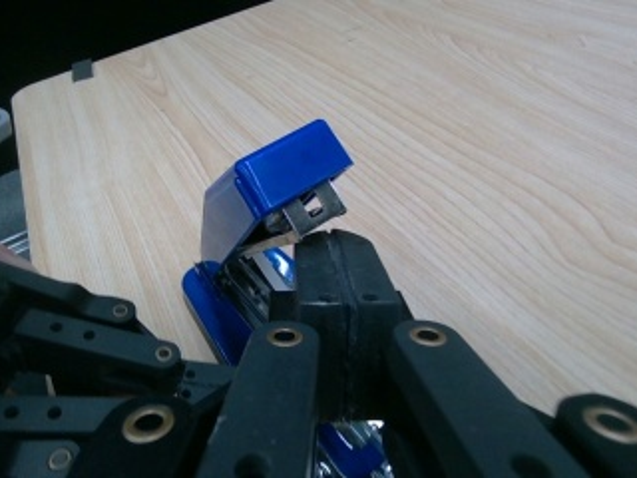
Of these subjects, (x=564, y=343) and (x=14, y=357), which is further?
(x=564, y=343)

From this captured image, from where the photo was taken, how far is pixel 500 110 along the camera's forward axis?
11.39 inches

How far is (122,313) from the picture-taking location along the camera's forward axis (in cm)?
13.8

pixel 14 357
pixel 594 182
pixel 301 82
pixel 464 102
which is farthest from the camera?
pixel 301 82

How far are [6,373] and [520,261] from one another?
0.202m

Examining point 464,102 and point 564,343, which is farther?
point 464,102

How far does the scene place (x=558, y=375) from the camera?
0.536 feet

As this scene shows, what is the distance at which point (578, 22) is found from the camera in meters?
0.365

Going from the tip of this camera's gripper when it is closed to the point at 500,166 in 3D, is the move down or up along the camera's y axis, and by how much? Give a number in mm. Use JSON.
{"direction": "up", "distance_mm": 47}

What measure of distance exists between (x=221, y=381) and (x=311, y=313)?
6.0 cm

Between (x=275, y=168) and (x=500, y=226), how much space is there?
160mm

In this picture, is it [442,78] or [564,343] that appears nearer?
[564,343]

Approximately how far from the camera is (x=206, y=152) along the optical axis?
0.296 m

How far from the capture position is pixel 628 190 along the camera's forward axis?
0.226 m

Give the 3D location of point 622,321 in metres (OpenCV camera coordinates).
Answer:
(0.119, 0.032, 0.176)

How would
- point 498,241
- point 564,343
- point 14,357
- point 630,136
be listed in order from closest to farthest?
point 14,357 < point 564,343 < point 498,241 < point 630,136

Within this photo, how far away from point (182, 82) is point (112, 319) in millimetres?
305

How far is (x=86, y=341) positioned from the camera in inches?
4.87

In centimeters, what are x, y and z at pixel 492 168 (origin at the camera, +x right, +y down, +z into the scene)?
(9.8, -4.0, 25.0)

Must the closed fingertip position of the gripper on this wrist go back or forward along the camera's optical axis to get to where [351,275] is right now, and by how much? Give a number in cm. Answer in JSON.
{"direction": "back", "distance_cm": 2.4}

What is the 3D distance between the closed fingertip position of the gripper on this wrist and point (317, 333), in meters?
0.035

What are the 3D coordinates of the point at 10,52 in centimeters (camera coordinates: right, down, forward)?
(-75.0, -45.4, 100.1)

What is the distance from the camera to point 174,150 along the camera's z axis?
0.998 feet

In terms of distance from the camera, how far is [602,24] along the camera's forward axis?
35.7 cm

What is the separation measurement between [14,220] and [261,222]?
1.508 m

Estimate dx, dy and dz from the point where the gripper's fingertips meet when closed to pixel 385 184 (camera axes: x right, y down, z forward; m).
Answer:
(0.036, -0.038, 0.138)

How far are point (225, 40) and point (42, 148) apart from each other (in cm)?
21.0
